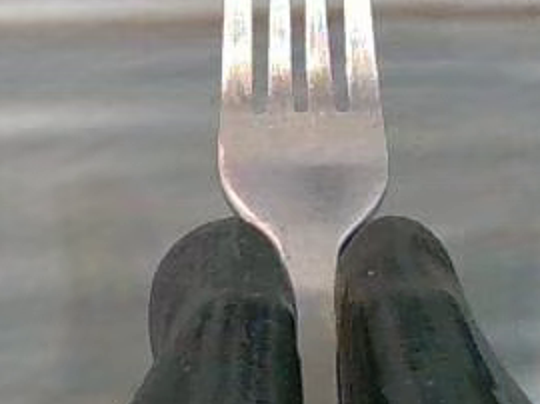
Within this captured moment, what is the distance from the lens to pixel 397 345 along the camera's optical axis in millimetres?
70

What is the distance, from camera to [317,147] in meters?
0.115

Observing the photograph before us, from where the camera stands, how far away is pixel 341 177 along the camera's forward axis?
111mm

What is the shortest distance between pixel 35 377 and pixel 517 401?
111 mm

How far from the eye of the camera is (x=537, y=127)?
0.213 meters

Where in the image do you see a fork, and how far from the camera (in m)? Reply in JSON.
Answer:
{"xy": [303, 159], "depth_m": 0.113}

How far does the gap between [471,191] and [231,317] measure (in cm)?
13.2

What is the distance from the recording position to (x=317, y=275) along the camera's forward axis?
10.2 cm

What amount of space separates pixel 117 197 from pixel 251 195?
0.297 ft

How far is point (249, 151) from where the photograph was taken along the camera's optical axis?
11.5cm

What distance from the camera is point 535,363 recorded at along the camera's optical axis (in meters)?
0.159

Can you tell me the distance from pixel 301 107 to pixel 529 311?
78mm

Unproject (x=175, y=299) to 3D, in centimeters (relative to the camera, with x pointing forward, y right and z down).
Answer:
(8.5, -1.0, 1.0)

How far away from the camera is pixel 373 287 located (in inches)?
3.14

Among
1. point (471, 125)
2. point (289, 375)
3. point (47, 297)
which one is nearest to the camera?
point (289, 375)

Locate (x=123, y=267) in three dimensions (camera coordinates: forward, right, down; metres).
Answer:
(0.177, -0.032, 0.014)

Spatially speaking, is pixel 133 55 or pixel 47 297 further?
pixel 133 55

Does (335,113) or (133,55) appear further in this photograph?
(133,55)
